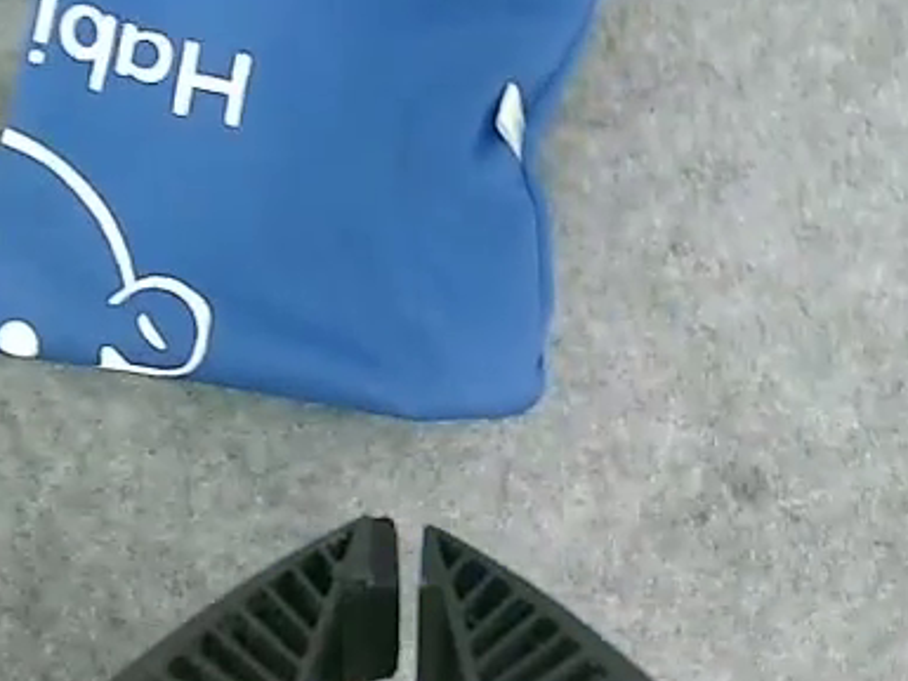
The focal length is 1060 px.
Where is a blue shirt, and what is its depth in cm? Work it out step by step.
Location: (305, 36)
Opposite edges: (27, 53), (544, 133)
Size in the image = sqrt((544 - 27)**2 + (133 - 53)**2) = 523 px
Actual size ~ 13.8 cm
Distance = focal length * actual size / size in the image = 1060 * 13.8 / 523 = 28.0 cm
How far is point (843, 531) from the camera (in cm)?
35.2
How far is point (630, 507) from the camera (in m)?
0.331
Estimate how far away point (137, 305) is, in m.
0.273
